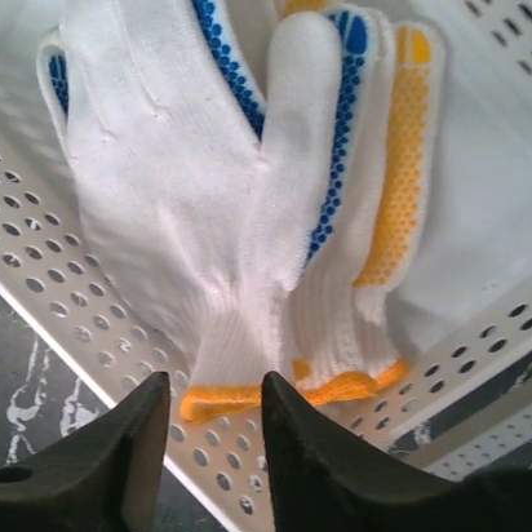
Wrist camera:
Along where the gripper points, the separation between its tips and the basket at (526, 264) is 3.3 in.
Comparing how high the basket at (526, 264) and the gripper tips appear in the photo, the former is higher.
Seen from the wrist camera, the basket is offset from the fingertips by 5.5 in to the right.
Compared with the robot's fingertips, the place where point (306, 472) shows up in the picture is lower.
